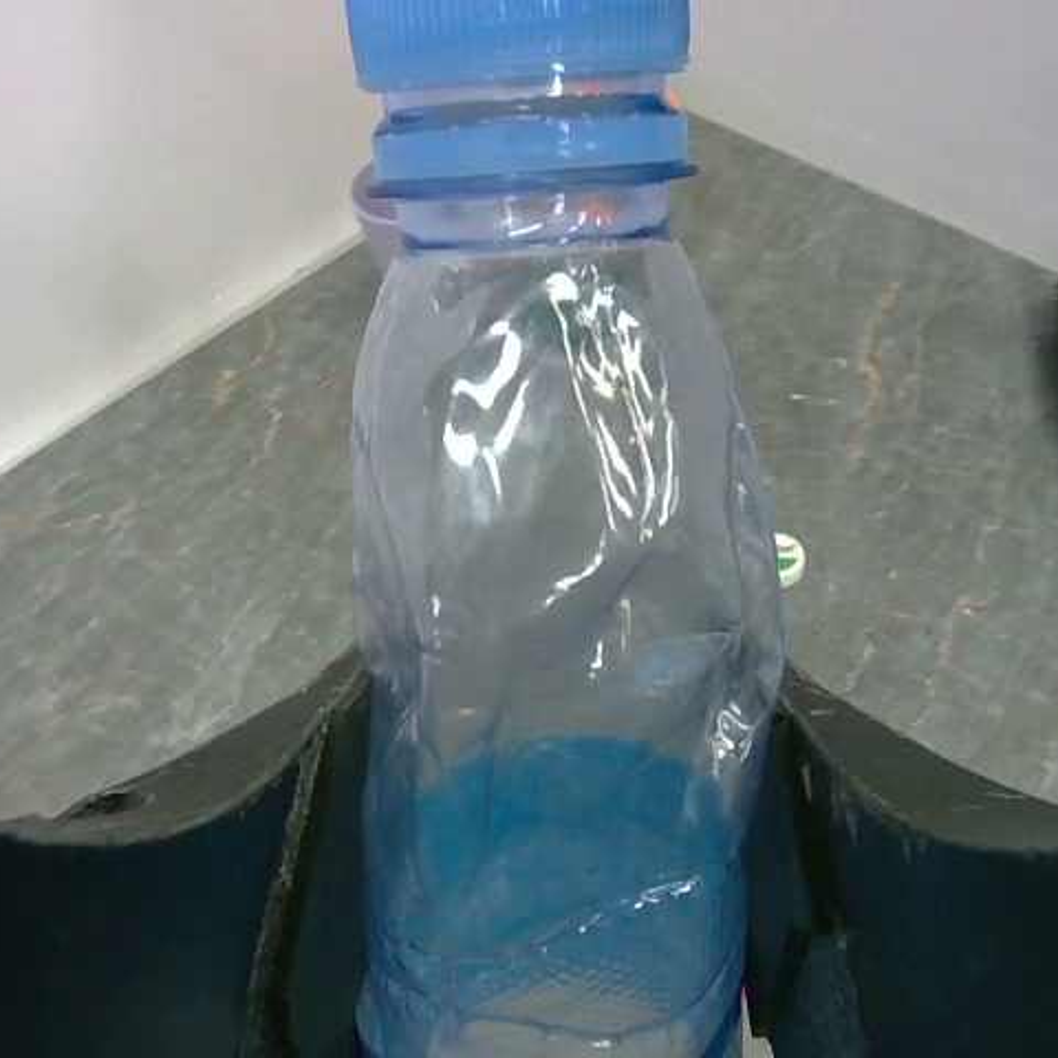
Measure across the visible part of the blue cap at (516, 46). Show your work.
True size ≈ 2.9 cm
Opposite edges: (353, 46), (688, 46)
Size in pixels = 688 - 353 = 335 px
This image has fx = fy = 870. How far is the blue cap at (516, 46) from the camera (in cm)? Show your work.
Depth = focal length * true size / size in pixels = 870 * 2.9 / 335 = 7.5 cm
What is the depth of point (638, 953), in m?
0.08
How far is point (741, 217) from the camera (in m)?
0.71
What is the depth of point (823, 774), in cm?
8.5
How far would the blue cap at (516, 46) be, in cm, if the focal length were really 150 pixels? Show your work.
Depth = focal length * true size / size in pixels = 150 * 2.9 / 335 = 1.3 cm
